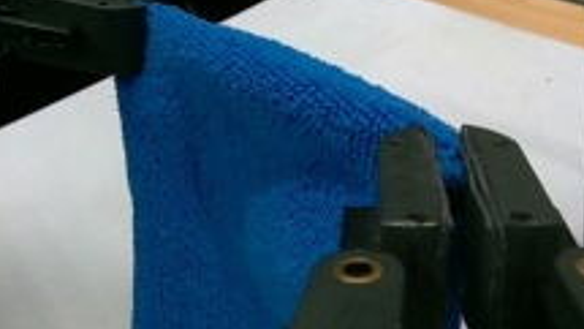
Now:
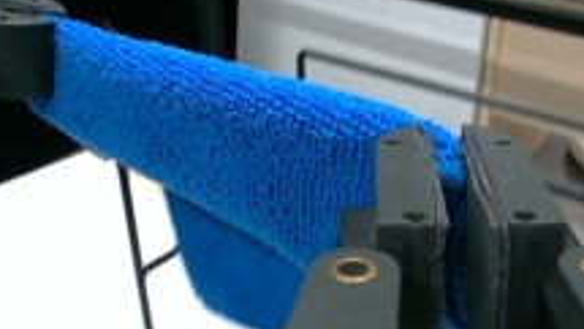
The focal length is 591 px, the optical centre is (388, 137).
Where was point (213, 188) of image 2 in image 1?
moved
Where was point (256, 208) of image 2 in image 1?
moved
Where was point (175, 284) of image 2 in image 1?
[468, 73]
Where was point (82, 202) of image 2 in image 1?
[341, 12]
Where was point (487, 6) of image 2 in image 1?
out of view
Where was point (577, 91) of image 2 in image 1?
out of view
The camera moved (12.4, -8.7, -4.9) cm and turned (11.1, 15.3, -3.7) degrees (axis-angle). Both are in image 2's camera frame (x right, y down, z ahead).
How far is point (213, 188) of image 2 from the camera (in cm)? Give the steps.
Same point in image 1: it moved, so can't triangulate
Depth by eye ~ 15.3 cm
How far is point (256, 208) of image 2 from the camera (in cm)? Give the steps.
Same point in image 1: it moved, so can't triangulate
Depth by eye ~ 14.2 cm
